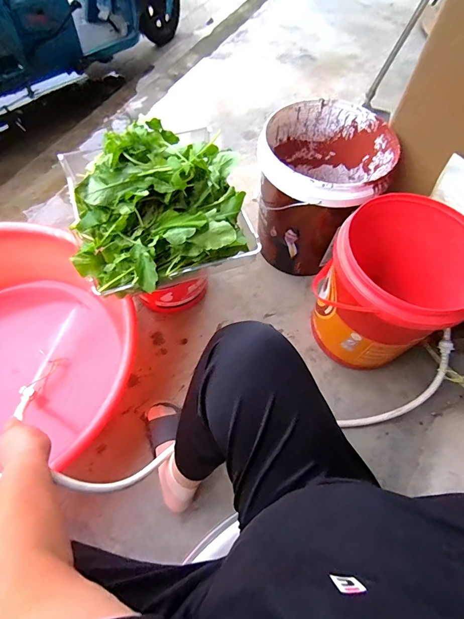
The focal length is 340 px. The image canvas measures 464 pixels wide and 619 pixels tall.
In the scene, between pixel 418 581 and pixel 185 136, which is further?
pixel 185 136

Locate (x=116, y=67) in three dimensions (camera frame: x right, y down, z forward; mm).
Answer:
(-715, -1503, 2134)

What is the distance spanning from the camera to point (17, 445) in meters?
0.488

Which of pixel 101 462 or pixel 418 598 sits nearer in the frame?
pixel 418 598

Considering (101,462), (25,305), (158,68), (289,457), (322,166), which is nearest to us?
(289,457)

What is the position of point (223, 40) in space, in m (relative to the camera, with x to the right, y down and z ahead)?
(-0.047, -1.439, 1.841)

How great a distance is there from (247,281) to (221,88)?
1060 millimetres

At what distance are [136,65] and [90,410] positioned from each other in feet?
7.639

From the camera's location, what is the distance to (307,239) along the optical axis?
1047mm

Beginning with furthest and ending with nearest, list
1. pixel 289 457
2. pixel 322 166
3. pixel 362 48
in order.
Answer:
pixel 362 48 → pixel 322 166 → pixel 289 457

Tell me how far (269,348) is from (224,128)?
119.3 cm

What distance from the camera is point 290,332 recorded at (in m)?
1.007

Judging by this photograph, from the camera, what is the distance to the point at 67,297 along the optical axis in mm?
1007

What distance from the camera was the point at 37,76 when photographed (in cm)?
175.3

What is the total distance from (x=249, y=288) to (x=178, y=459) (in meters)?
0.579

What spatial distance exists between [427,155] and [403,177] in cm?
7.8

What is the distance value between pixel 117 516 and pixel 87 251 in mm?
599

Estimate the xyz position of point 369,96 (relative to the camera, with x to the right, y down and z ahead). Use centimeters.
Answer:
(50.0, -77.4, 124.8)

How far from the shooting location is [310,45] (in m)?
1.813

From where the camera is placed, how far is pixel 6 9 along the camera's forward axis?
1466 mm

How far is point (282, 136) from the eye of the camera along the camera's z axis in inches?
37.90

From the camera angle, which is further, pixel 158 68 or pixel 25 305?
pixel 158 68

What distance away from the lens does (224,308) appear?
3.417 ft
